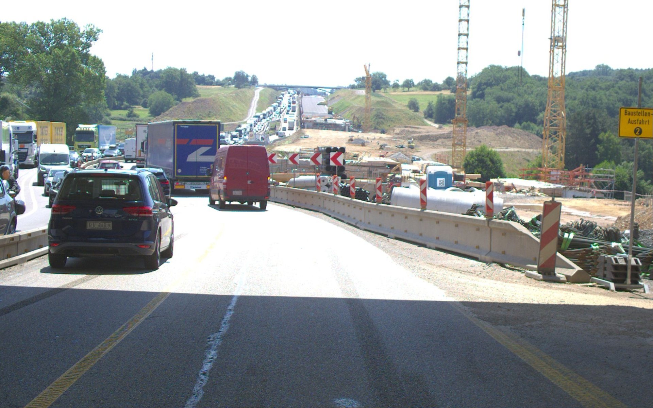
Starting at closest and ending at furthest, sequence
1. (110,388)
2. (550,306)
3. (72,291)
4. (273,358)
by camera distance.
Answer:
(110,388) → (273,358) → (550,306) → (72,291)

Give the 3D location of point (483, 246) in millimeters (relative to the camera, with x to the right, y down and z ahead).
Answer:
(3069, 899, 22453)

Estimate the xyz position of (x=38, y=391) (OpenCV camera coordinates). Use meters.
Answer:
(-2.03, 1.35, 8.27)

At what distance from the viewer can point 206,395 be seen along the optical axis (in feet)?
27.2

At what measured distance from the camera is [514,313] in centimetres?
1364

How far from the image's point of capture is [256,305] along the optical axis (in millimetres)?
14159

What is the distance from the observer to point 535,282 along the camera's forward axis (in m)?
17.8

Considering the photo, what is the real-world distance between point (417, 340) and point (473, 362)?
4.56 feet

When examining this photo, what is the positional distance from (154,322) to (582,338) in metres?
4.44

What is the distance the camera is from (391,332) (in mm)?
11791

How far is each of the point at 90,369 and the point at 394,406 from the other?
2.77 metres

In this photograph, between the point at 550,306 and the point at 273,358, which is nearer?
the point at 273,358

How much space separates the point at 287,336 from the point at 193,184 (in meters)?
52.3

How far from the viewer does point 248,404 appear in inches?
315

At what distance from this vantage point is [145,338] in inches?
439

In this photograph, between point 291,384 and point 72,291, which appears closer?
point 291,384

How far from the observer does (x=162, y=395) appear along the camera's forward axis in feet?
27.1

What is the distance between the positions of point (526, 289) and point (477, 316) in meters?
3.55

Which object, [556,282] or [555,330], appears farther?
[556,282]

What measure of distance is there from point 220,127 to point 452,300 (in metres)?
48.9

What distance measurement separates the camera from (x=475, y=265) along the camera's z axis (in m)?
21.0

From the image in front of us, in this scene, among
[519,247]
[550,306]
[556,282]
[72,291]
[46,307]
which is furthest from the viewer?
[519,247]

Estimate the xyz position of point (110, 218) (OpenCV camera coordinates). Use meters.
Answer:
(-3.26, 0.29, 17.75)
